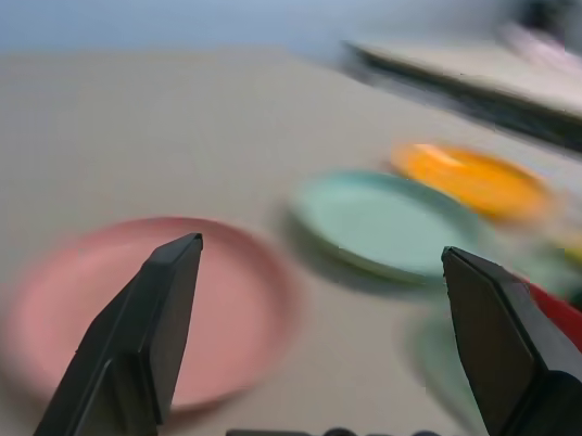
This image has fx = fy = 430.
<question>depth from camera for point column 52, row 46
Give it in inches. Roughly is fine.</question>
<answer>approx. 31 inches</answer>
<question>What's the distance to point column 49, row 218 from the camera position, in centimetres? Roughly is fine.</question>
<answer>approx. 39 centimetres</answer>
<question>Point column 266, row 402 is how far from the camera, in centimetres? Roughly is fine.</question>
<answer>approx. 26 centimetres</answer>
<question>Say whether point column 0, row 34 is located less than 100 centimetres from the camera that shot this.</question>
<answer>yes</answer>
